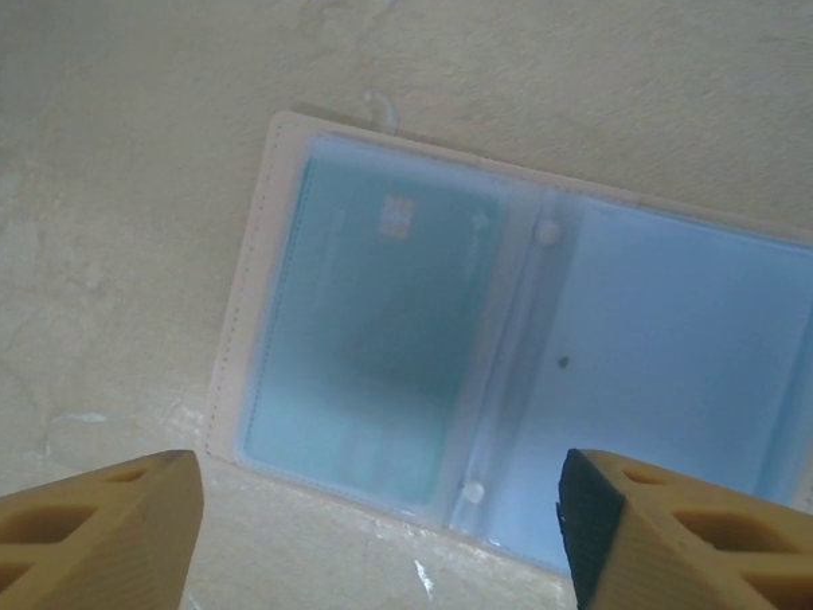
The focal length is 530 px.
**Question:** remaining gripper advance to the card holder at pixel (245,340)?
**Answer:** Around 6.3 centimeters

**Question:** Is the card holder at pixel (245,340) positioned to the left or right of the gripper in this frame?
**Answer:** Left

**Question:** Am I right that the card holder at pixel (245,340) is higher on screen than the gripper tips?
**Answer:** Yes

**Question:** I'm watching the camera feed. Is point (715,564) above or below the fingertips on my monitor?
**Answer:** Below

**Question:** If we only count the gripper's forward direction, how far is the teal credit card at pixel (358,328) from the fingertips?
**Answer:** Around 5.8 centimeters

